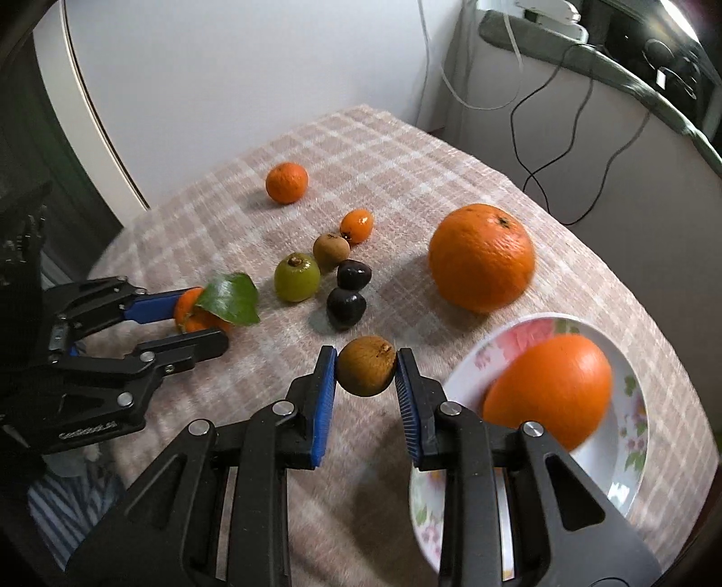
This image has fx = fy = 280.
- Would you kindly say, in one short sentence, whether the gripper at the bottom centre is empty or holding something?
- It is holding a small, round brown fruit between its jaws.
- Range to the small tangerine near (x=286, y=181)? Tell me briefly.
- Roughly 8.9 in from the viewpoint.
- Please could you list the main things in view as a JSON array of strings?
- ["robot grippers", "orange fruits", "green fruit", "brown fruits", "dark fruits", "leaf", "floral dish", "checked tablecloth", "cables"]
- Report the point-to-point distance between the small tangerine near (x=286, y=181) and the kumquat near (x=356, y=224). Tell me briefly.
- Around 3.1 in, point to point.
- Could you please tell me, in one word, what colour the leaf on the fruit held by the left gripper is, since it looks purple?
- Green
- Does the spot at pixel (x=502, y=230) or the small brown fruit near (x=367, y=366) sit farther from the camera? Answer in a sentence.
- The spot at pixel (x=502, y=230), it's more distant.
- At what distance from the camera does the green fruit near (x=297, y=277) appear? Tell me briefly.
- Looks like 7.0 in.
